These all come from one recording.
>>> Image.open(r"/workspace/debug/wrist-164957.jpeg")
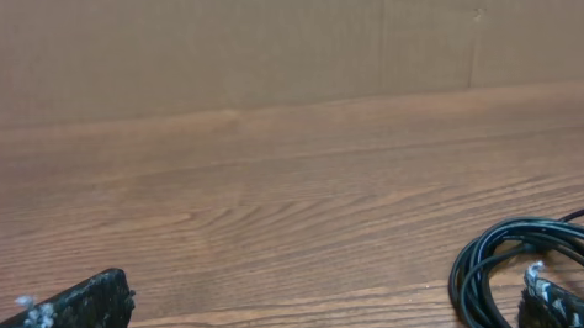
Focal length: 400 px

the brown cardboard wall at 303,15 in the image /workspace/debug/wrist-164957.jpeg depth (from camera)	56.3 centimeters
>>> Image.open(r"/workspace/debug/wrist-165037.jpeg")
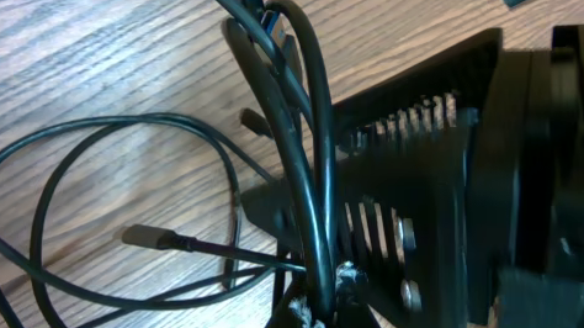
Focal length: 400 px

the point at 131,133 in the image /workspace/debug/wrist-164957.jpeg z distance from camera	58.4 centimeters
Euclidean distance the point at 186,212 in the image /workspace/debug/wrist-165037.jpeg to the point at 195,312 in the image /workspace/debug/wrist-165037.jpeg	7.2 centimeters
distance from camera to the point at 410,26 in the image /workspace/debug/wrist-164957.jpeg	57.3 centimeters
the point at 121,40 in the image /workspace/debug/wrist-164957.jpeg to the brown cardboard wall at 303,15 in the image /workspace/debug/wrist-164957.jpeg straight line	25.6 centimeters
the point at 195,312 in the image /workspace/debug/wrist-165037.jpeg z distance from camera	29.3 centimeters
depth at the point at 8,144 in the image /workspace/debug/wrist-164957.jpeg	58.9 centimeters
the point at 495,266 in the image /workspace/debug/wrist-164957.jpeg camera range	30.7 centimeters
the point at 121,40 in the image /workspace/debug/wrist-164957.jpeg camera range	57.4 centimeters
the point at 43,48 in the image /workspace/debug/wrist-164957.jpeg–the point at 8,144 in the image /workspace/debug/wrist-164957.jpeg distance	14.2 centimeters
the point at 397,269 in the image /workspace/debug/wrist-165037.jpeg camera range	10.7 centimeters
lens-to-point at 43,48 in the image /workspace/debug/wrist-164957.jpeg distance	57.9 centimeters
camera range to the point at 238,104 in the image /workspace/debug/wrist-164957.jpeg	62.7 centimeters
